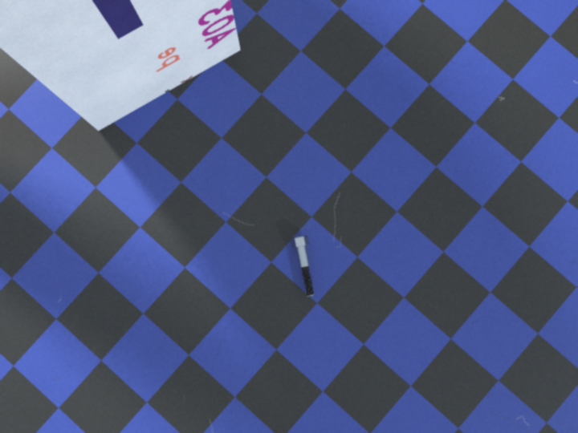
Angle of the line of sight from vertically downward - 6°
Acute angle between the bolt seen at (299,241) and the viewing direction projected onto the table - 12°
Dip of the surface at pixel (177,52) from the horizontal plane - 90°
